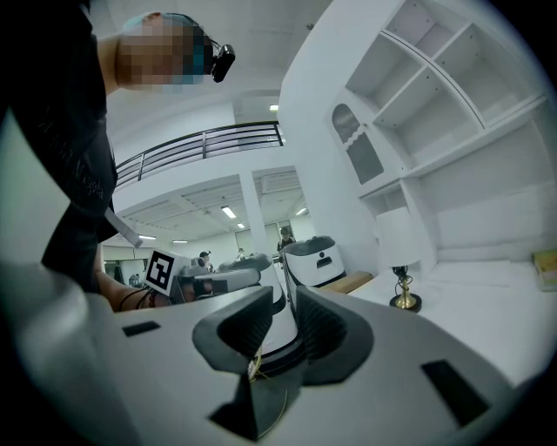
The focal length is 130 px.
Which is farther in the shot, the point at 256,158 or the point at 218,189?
the point at 218,189

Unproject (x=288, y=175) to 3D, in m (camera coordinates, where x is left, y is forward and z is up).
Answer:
(-0.180, 2.839, 1.008)

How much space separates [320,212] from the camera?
174.4cm

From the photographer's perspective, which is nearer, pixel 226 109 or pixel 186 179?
pixel 186 179

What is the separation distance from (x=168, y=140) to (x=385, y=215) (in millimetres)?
4055

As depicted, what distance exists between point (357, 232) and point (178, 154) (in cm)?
330.3

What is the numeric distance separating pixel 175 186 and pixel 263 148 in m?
1.672

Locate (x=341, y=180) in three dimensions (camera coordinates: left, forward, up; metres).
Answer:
(-0.595, 1.182, 0.389)

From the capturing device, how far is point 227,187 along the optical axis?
2755mm

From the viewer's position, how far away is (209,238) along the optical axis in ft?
15.830

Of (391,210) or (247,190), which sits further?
(247,190)

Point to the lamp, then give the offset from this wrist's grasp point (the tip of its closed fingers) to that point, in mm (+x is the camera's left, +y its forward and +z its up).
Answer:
(399,253), offset (-373, 208, -46)

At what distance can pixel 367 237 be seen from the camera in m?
1.002

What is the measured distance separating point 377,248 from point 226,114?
3.984 metres

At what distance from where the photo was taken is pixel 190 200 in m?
2.768

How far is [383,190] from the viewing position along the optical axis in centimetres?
56.2

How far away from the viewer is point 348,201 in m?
1.162

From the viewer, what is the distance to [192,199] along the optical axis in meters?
2.749
